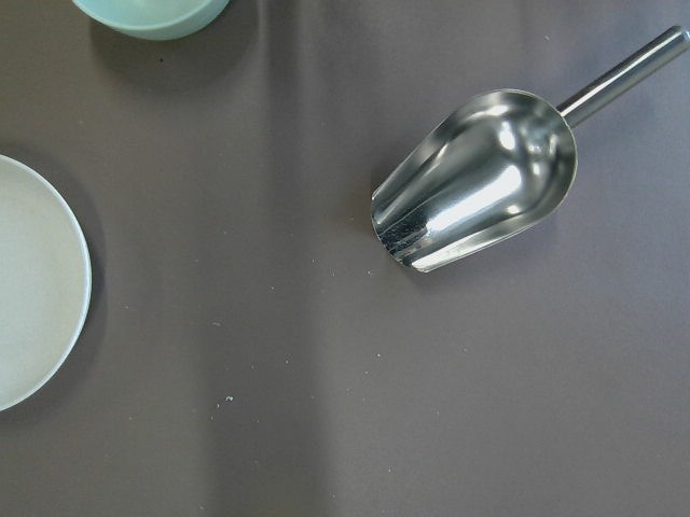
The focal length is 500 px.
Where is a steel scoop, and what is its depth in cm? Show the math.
Location: (480, 183)
Endpoints: (500, 90), (571, 185)
Size in pixels = √((571 − 500)² + (185 − 90)²) = 119 px
Physical size ≈ 8.1 cm
Depth = focal length × physical size ÷ size in pixels = 500 × 8.1 ÷ 119 = 34.0 cm
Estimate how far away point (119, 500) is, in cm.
38.4
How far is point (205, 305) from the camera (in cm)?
38.7
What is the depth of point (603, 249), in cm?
37.4
